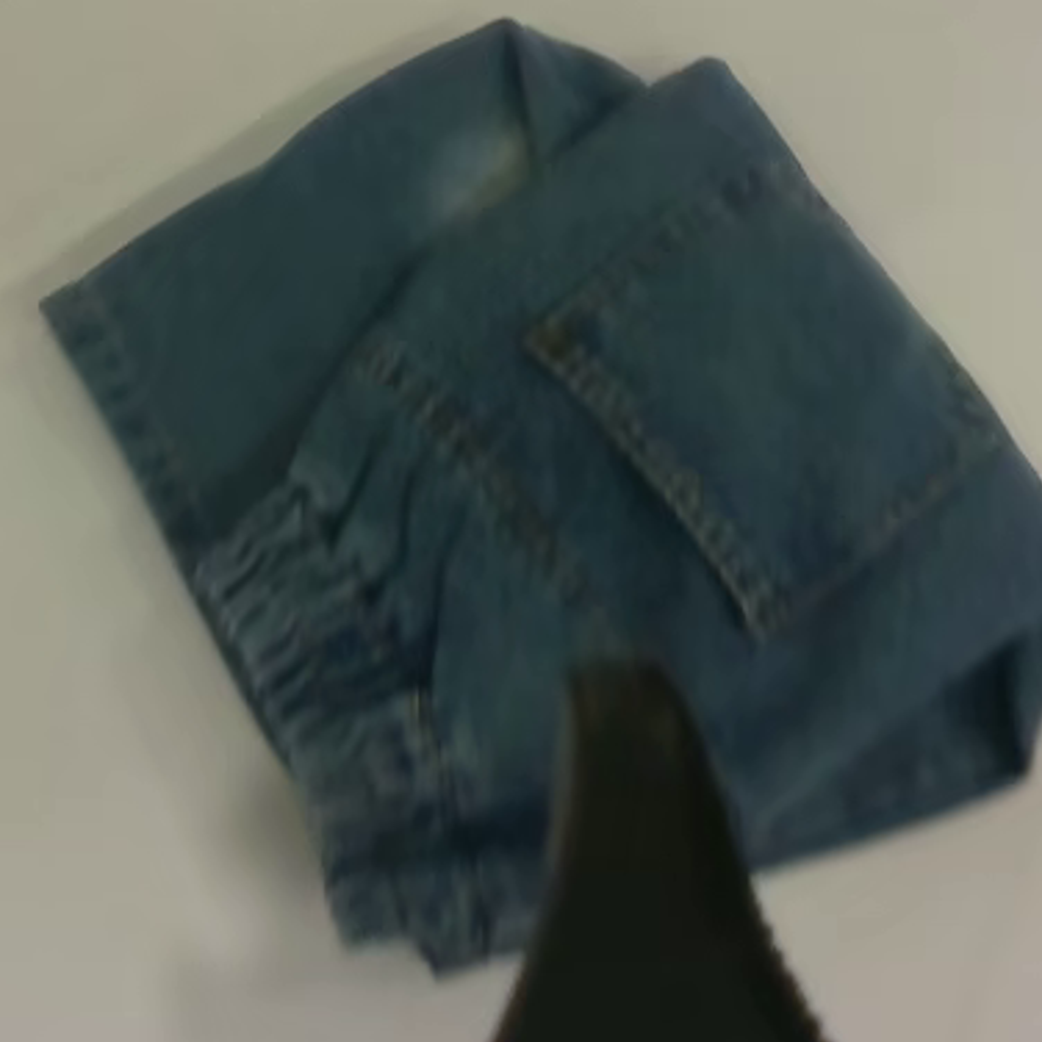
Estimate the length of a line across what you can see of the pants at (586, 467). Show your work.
Actual size: about 28.4 cm
Opposite edges: (396, 69), (778, 866)
Size in pixels = sqrt((778 - 396)^2 + (866 - 69)^2) = 884 px
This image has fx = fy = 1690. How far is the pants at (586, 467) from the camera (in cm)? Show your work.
Depth = focal length * actual size / size in pixels = 1690 * 28.4 / 884 = 54.3 cm
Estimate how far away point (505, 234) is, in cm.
54.7
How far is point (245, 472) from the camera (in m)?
0.545
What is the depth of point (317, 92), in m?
0.606
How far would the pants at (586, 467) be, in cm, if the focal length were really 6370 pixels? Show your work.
Depth = focal length * actual size / size in pixels = 6370 * 28.4 / 884 = 204.6 cm
